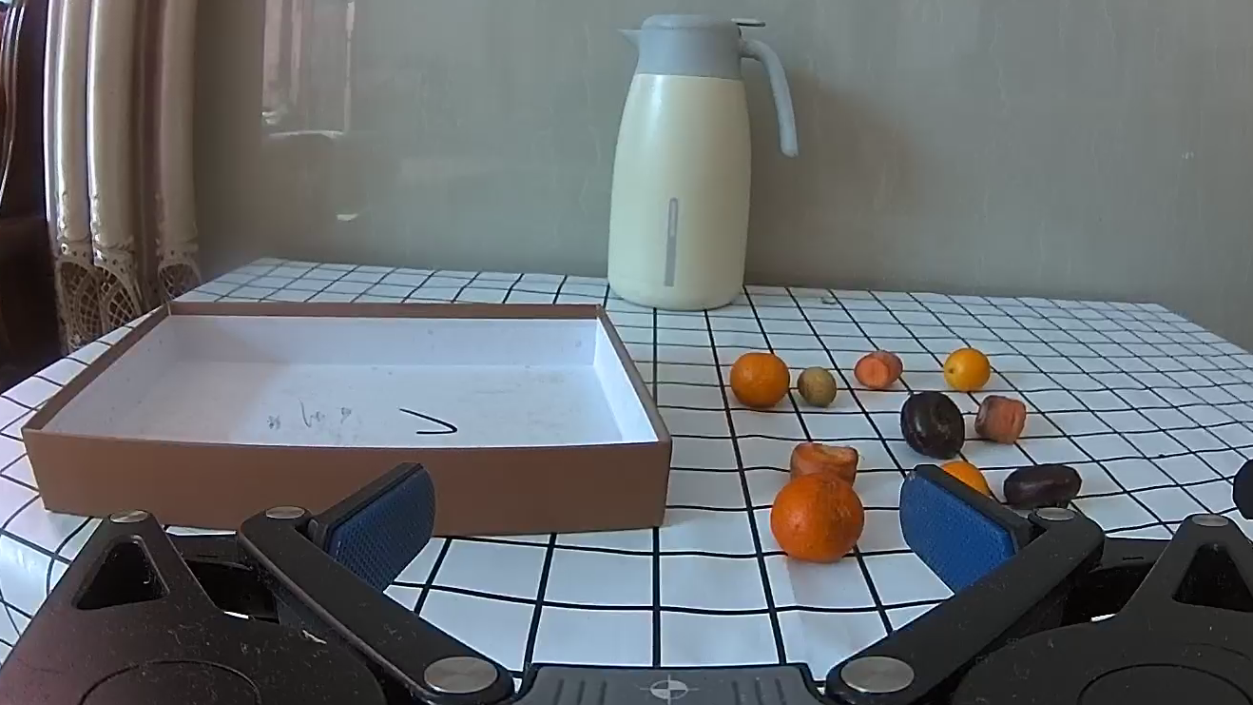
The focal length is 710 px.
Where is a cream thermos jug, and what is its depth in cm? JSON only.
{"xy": [678, 231], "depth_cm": 63.4}
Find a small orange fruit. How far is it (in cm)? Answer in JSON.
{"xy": [815, 515], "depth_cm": 29.1}
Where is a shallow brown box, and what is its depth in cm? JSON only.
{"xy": [223, 412], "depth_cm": 37.3}
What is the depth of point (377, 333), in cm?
46.9
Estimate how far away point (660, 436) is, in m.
0.323
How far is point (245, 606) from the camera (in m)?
0.081
